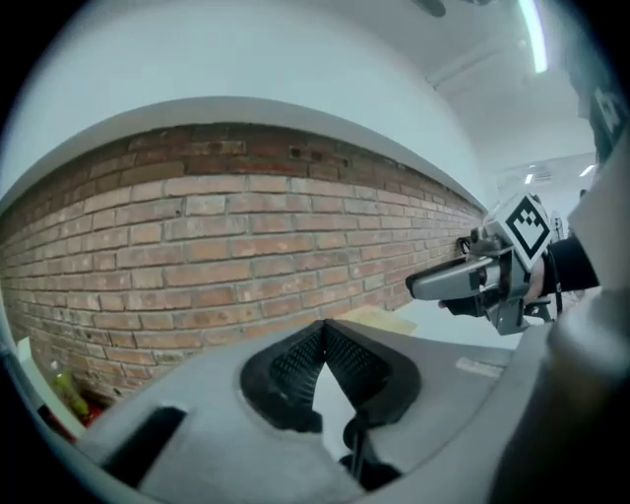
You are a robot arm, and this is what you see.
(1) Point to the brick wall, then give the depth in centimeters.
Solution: (x=197, y=245), 32.2 centimetres
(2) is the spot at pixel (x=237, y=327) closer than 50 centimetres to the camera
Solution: yes
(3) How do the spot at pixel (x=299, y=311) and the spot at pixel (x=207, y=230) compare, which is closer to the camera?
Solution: the spot at pixel (x=207, y=230)
